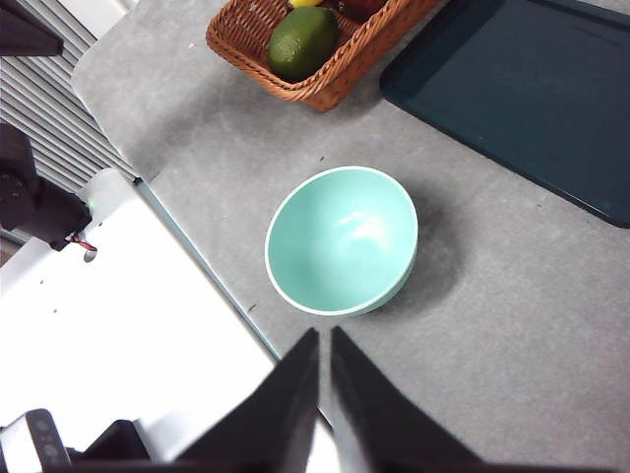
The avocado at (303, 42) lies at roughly 0.43 m from the camera.
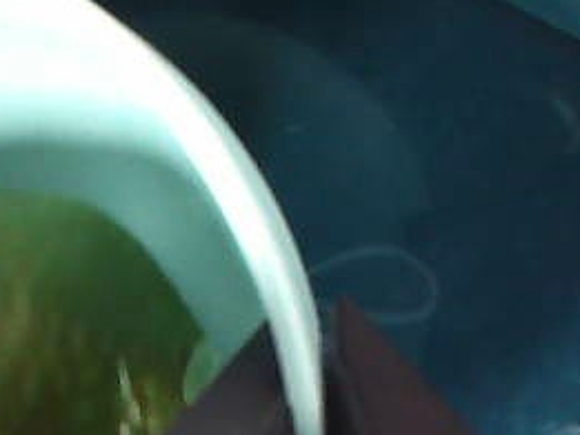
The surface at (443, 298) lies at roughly 0.17 m from the camera.
